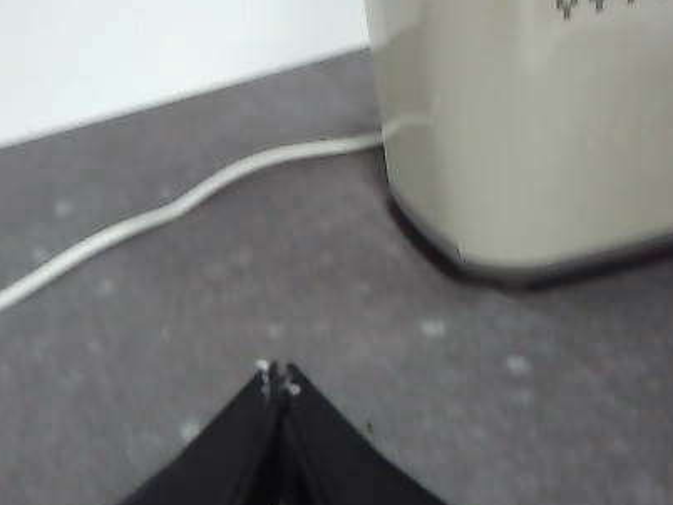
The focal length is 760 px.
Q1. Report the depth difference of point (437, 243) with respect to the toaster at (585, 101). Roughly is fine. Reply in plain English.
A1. The offset in depth of point (437, 243) relative to the toaster at (585, 101) is 76 mm.

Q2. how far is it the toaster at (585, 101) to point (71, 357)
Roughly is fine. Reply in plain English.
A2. The distance of the toaster at (585, 101) from point (71, 357) is about 285 mm.

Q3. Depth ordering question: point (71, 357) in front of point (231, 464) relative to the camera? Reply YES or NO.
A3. NO

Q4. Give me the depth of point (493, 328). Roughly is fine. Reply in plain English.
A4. The distance between the lens and point (493, 328) is 369 mm.

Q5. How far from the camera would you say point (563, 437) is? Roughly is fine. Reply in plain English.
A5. Point (563, 437) sits 307 mm from the camera.

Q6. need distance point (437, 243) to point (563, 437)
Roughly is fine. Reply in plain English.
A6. In the real scene, point (437, 243) and point (563, 437) are separated by 129 mm, point to point.

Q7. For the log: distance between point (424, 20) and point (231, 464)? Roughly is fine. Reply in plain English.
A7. The distance of point (424, 20) from point (231, 464) is about 273 mm.

